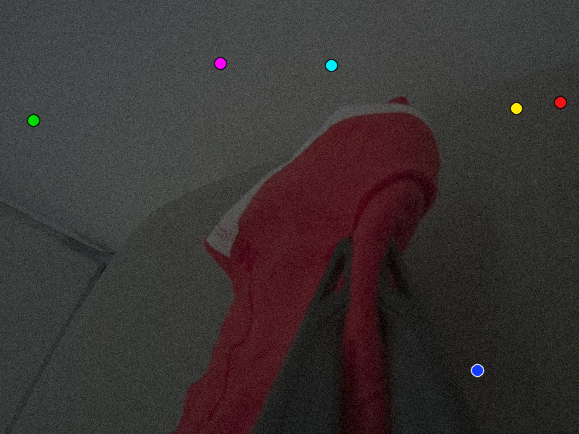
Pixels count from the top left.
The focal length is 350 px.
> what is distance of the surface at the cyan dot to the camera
roughly 41.9cm
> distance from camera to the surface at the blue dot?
roughly 13.6cm
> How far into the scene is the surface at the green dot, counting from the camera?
roughly 66.5cm
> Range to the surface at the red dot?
roughly 18.7cm
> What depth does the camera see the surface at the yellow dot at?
roughly 20.6cm
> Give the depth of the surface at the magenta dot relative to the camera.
roughly 46.6cm
